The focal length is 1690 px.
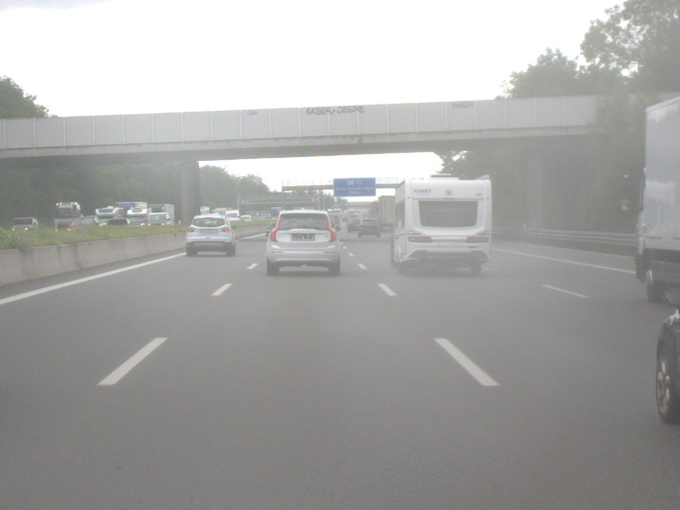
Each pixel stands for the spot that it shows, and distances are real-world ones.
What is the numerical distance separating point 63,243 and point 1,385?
96.8 ft

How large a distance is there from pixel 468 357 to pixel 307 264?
2464 cm

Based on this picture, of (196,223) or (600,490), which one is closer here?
(600,490)

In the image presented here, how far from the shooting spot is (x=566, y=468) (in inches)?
397

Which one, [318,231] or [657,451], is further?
[318,231]

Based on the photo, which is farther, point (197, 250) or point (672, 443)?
point (197, 250)

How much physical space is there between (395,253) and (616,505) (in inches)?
1323

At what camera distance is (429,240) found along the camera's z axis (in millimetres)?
42535

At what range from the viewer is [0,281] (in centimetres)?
3464

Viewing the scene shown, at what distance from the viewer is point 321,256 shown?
1678 inches

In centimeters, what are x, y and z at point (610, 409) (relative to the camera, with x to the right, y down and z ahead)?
(212, 120, 1335)

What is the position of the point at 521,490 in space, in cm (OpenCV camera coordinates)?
(100, 129, 935)

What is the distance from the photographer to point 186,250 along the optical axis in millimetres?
66942

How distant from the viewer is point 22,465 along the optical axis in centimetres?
1036

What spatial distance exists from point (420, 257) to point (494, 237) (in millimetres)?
1931

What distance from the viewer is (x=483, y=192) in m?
42.7

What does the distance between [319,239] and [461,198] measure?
3732 millimetres

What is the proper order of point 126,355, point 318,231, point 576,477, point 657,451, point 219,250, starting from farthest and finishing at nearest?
point 219,250 → point 318,231 → point 126,355 → point 657,451 → point 576,477

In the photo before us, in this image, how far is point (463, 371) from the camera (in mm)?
16644

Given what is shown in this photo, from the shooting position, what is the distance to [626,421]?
12.5m

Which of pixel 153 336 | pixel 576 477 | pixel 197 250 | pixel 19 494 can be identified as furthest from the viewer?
pixel 197 250

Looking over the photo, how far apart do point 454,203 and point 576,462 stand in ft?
123

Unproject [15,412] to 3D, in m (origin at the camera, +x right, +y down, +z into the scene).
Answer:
(-2.50, 1.21, 12.99)
